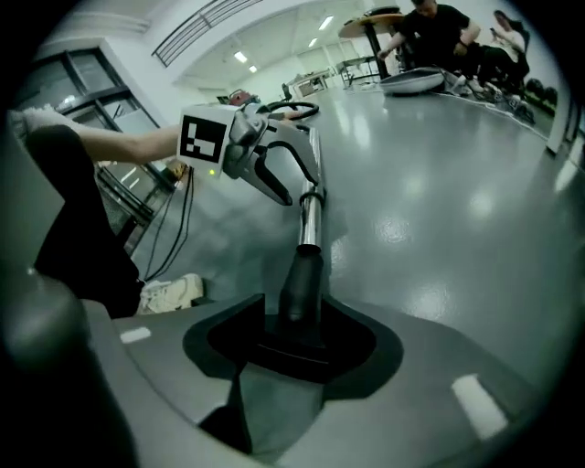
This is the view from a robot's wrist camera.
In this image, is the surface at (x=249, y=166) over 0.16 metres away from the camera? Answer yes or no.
yes
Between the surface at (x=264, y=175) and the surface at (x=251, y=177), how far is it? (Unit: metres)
It comes to 0.022 metres.
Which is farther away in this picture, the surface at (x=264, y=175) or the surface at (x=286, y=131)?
The surface at (x=264, y=175) is more distant.
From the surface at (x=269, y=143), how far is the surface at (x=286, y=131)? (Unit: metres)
Somewhere around 0.035 metres.
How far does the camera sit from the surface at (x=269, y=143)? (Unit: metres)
0.193 metres or so.
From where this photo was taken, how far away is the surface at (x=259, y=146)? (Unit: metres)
0.196 metres or so.
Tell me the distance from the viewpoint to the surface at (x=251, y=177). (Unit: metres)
Approximately 0.222 metres.
